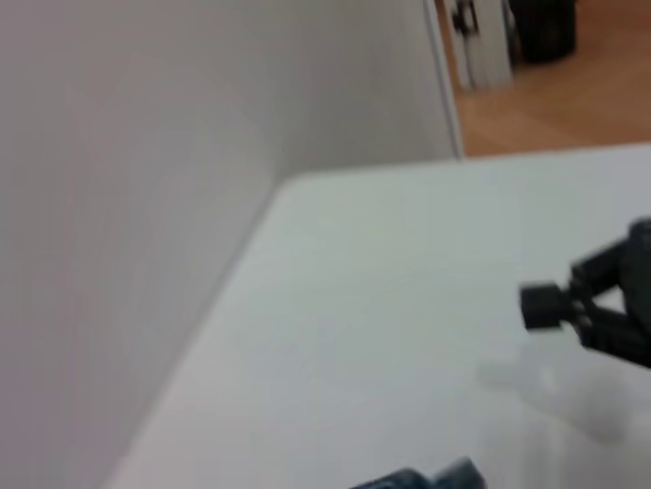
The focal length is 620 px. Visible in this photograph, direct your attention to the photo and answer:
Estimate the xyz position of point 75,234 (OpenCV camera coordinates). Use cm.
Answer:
(-15.4, -0.8, 39.7)

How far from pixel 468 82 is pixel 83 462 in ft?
6.984

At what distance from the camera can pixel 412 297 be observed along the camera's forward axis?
1.526 feet

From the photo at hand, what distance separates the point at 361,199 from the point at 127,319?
0.813ft

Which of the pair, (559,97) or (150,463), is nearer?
(150,463)

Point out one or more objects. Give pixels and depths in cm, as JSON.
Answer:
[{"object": "wooden floor", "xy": [569, 97], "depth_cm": 197.4}]

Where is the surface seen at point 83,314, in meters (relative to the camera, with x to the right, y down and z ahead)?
(-0.151, 0.043, 0.402)

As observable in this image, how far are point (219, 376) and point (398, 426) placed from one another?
152 millimetres

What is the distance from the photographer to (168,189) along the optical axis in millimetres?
479

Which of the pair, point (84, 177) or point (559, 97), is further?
point (559, 97)

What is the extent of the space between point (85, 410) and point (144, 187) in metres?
0.159

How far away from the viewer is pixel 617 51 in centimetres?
207.9

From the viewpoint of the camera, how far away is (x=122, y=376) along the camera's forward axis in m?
0.433

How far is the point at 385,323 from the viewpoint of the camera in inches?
17.94

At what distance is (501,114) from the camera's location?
2.040 meters

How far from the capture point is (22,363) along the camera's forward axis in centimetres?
36.1

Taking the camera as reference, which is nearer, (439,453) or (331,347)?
(439,453)

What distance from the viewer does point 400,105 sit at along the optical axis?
99.6 centimetres
